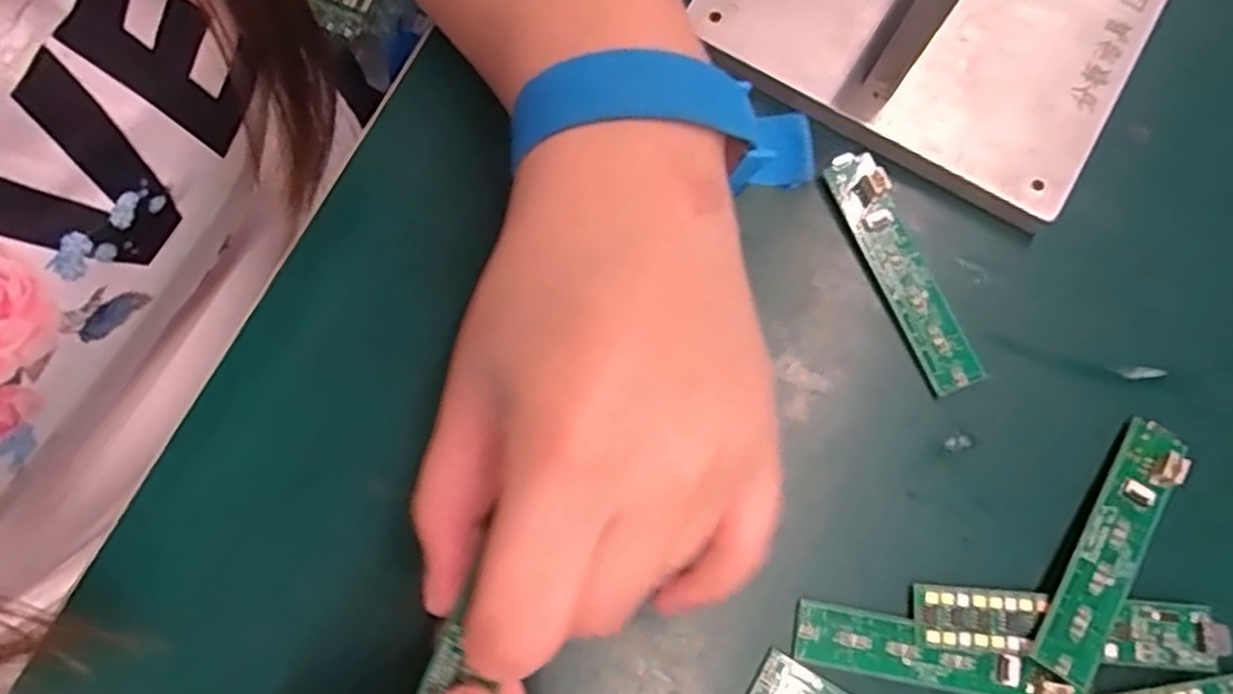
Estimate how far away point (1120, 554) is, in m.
0.220
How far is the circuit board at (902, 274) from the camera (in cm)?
24.8
